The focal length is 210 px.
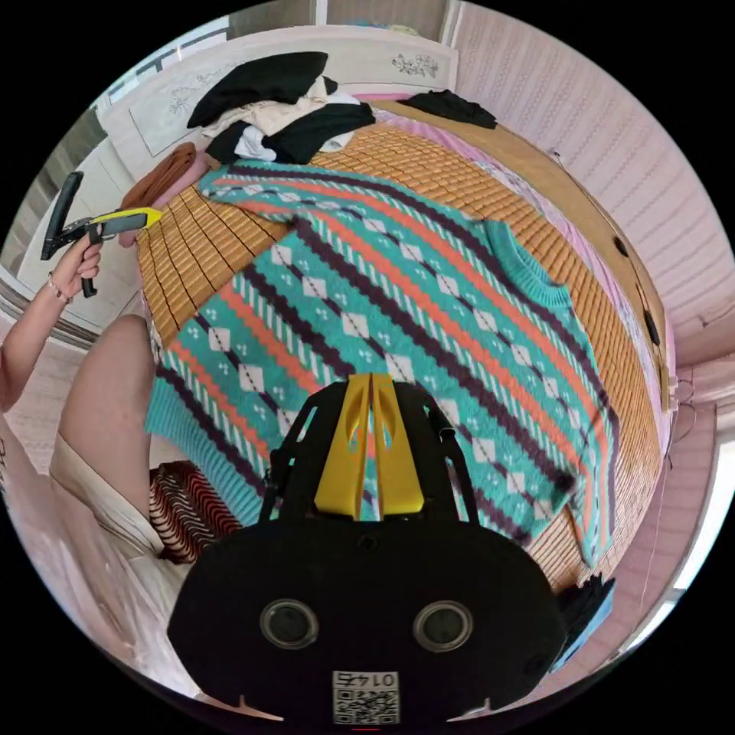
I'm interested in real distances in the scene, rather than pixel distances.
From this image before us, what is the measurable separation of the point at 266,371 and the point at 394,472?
0.202 meters

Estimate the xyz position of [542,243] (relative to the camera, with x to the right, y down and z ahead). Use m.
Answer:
(0.379, -0.288, 0.320)

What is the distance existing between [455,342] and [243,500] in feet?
1.041

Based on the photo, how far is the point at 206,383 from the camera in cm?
21.3

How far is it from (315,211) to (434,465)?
37.1 centimetres

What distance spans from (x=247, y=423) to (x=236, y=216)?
0.355m

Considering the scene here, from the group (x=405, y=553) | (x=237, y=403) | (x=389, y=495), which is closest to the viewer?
(x=405, y=553)

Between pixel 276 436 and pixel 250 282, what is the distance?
0.650 ft

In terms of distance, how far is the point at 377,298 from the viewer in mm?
254

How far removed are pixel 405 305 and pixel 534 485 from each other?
1.015 ft

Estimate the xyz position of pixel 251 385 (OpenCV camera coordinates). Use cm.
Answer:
(-13.1, 1.1, 21.9)

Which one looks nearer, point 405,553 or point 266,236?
point 405,553

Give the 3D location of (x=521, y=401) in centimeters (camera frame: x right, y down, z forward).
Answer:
(20.7, 3.5, 24.7)

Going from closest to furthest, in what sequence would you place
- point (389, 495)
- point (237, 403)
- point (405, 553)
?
point (405, 553)
point (389, 495)
point (237, 403)

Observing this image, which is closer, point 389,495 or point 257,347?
point 389,495

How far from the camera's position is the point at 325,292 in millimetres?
249

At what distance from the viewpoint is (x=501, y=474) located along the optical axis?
0.228 m

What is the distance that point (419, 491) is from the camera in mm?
61

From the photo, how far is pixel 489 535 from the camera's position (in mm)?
43

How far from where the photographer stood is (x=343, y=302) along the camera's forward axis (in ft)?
0.815

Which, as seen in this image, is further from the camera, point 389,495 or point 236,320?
point 236,320

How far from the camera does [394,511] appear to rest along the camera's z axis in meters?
0.058

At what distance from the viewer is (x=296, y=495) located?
6.0 cm
